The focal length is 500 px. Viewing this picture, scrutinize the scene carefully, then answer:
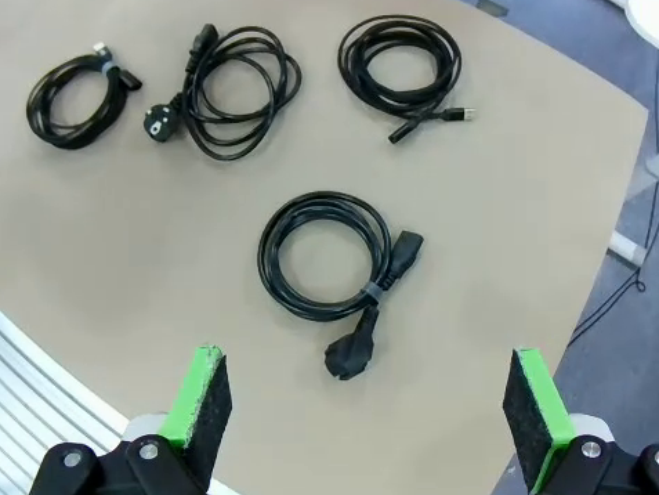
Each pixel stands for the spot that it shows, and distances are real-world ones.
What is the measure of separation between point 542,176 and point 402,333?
0.736ft

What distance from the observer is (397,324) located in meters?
0.47

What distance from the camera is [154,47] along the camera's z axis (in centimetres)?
54.7

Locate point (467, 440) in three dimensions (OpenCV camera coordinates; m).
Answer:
(0.130, 0.184, 0.443)

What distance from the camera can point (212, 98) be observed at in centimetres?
52.8

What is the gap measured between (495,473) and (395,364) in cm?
14.8

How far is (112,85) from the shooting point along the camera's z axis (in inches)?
20.21

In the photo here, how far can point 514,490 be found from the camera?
4.116ft

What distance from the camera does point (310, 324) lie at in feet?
1.54

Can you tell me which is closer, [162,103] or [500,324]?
[500,324]

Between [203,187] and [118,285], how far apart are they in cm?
13.5

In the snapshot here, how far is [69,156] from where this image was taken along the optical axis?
0.52 meters

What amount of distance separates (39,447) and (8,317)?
0.23 metres

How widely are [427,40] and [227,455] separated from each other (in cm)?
48.7

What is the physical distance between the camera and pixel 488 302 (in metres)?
0.47

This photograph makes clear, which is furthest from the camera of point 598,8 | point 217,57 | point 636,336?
point 598,8

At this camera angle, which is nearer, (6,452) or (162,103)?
(162,103)

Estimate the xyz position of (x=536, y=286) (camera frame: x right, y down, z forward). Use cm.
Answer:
(20.7, 4.0, 47.3)

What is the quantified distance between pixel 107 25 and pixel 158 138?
210 millimetres

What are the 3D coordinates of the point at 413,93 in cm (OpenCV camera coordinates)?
(8.7, -16.1, 50.4)

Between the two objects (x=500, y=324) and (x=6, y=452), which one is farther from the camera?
(x=6, y=452)

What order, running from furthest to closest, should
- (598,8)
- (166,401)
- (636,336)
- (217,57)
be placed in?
(598,8) → (636,336) → (217,57) → (166,401)

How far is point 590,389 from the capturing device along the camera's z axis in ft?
4.18
